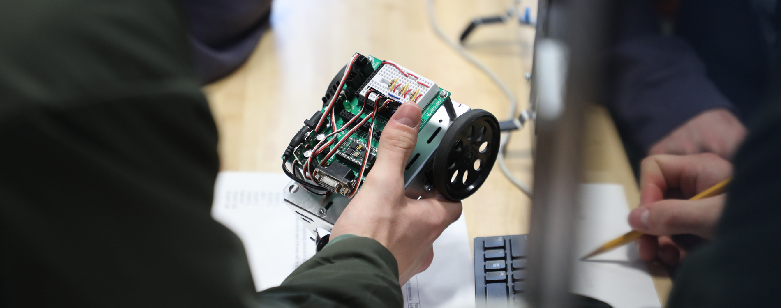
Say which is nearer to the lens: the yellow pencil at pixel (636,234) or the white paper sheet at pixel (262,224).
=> The nearer one is the yellow pencil.
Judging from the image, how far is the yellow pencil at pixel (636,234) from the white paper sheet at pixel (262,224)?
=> Just about 0.338 meters.
